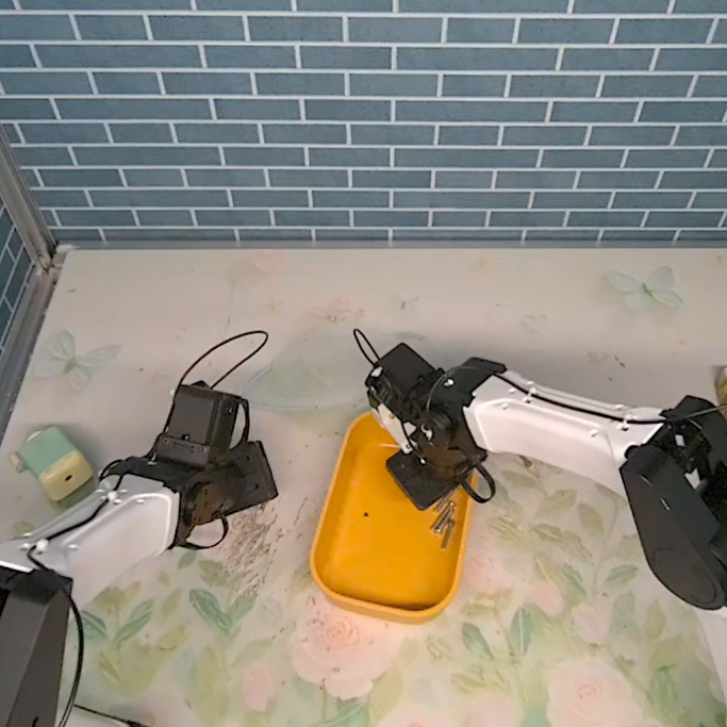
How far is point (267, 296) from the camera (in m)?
1.166
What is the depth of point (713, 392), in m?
1.069
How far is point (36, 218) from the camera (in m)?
1.209
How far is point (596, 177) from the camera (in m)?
1.170
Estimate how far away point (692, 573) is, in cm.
54.8
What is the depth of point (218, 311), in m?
1.156
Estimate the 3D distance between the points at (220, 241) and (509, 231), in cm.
46.8
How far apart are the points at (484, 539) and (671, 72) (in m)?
0.651
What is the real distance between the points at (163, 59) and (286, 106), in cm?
17.0
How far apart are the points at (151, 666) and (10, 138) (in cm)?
74.0
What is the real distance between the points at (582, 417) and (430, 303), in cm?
56.1
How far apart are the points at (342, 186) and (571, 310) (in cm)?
39.0
